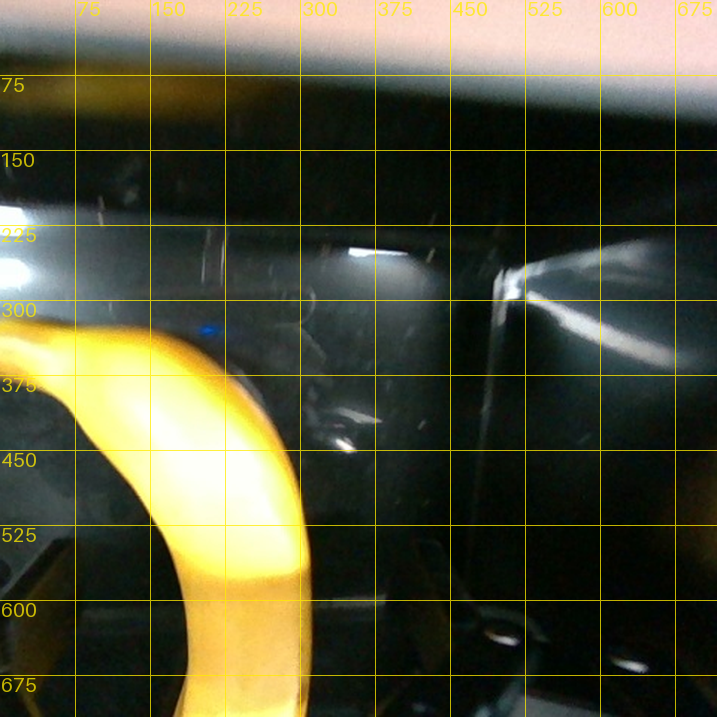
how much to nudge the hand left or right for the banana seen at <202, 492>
0.7 cm to the left

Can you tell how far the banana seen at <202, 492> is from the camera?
12.8 cm

